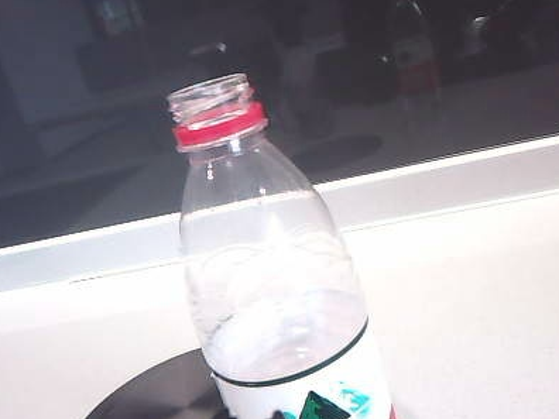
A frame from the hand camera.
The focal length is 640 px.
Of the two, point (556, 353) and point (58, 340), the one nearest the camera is point (556, 353).
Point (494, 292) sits 49.9 centimetres from the camera.
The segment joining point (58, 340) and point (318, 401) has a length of 47.6 centimetres.
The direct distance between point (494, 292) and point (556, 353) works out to 9.8 centimetres.
